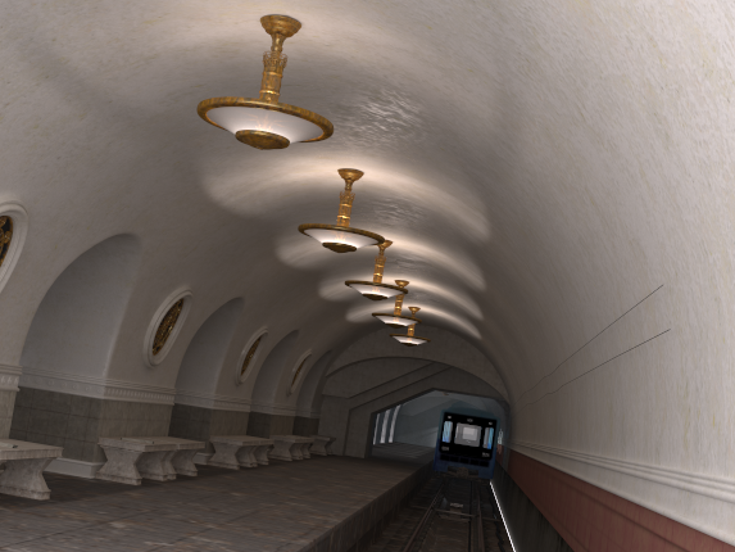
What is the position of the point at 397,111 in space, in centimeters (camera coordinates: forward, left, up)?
(1004, -25, 144)

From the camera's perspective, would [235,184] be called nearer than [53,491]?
No

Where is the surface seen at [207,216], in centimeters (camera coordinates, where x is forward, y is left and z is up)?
(1374, 195, 72)

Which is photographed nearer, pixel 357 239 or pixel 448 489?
pixel 357 239

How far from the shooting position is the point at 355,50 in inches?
342

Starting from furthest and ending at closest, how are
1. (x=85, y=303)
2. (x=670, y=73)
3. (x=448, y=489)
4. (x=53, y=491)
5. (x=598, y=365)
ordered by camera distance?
1. (x=448, y=489)
2. (x=85, y=303)
3. (x=53, y=491)
4. (x=598, y=365)
5. (x=670, y=73)

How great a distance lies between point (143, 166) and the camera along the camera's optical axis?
437 inches

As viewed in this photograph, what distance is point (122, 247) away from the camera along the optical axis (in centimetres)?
1308

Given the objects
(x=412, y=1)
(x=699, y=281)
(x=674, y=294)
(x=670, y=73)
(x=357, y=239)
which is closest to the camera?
(x=670, y=73)

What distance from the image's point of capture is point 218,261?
15.8 metres

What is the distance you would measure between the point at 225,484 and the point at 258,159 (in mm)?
5556

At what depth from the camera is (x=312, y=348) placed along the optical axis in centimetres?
2755

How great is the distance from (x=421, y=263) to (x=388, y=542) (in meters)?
5.53

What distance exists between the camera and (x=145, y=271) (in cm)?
1365

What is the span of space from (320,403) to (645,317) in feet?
87.3

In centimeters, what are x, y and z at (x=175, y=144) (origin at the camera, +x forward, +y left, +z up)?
(1101, 187, 128)

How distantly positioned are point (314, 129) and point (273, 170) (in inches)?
191

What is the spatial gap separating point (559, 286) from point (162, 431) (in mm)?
7777

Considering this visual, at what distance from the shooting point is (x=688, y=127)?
188 inches

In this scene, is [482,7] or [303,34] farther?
[303,34]

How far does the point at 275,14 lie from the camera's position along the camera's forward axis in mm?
8239

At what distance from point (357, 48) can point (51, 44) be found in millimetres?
2244

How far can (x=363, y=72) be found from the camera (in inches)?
363
